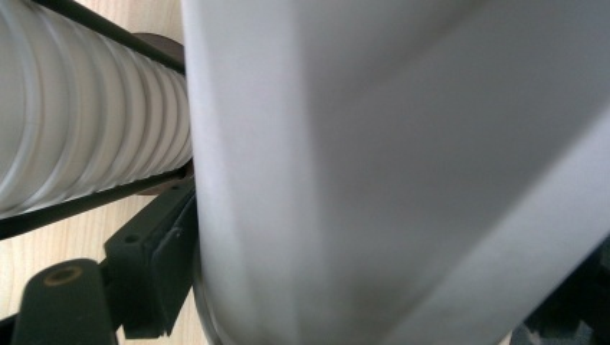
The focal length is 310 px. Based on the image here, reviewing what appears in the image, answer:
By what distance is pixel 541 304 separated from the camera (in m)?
0.061

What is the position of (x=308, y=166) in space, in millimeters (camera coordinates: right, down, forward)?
(1, -1, 53)

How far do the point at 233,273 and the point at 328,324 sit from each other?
0.068 ft

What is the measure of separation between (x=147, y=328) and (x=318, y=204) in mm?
44

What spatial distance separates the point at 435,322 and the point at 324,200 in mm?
33

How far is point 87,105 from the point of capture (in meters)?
0.115

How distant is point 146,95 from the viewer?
14.9cm

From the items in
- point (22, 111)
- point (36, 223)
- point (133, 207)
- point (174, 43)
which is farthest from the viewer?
point (133, 207)

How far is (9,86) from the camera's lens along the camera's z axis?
88 millimetres

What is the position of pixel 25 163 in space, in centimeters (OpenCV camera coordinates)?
(-8.9, -0.3, 9.9)

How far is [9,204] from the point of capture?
0.343 feet

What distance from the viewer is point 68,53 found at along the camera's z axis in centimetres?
10.8

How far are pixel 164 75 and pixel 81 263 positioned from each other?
0.138 meters

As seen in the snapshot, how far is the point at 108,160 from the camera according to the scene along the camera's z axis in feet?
0.441

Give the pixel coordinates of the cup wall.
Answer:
[402,173]

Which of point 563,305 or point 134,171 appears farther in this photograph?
point 134,171

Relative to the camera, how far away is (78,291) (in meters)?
0.050

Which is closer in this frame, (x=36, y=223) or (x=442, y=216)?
(x=442, y=216)
